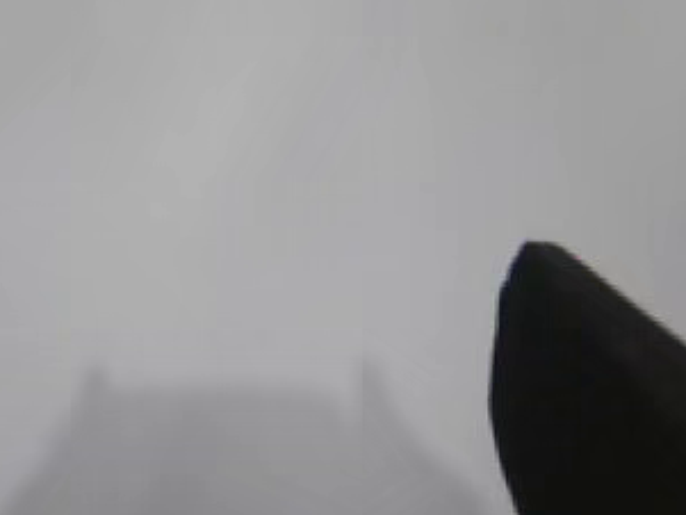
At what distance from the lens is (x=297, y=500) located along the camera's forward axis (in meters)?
0.222

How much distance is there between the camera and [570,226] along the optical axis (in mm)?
253

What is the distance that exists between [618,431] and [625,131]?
179 millimetres

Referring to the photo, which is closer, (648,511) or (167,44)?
(648,511)

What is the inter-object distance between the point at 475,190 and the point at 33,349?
102 millimetres

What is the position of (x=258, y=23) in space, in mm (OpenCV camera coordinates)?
(-20, -57, 268)

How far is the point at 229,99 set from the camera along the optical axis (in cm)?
25.8

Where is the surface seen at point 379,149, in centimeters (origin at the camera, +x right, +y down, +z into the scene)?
(0.8, -2.5, 25.6)

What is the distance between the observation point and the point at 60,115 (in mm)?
251

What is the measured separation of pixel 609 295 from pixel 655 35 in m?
0.185

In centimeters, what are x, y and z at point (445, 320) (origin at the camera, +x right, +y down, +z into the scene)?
(2.1, 1.3, 24.0)

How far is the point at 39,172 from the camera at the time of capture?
9.61 inches

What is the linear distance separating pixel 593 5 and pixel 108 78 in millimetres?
121

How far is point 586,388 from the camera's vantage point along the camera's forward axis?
10.2 centimetres

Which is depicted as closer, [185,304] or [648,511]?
[648,511]

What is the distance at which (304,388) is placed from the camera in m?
0.231

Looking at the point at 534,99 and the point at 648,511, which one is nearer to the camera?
the point at 648,511

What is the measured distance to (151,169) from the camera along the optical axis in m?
0.247

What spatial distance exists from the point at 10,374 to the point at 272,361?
0.053 meters

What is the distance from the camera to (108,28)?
0.861 ft

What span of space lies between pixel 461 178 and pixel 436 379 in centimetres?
4.7
